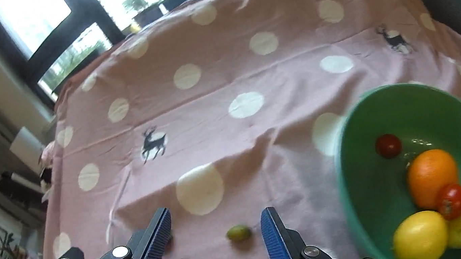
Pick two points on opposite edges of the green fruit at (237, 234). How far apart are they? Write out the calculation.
Actual size: about 2.8 cm
Endpoints: (226, 238), (251, 230)
Apparent size = sqrt((251 - 226)^2 + (238 - 230)^2) = 26 px
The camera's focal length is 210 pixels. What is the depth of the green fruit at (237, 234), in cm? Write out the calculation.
Distance from the camera = focal length * actual size / apparent size = 210 * 2.8 / 26 = 22.6 cm
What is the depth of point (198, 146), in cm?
34.1
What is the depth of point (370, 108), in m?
0.16
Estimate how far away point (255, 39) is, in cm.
42.0
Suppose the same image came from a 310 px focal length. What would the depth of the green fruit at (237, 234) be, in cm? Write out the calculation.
Distance from the camera = focal length * actual size / apparent size = 310 * 2.8 / 26 = 33.4 cm
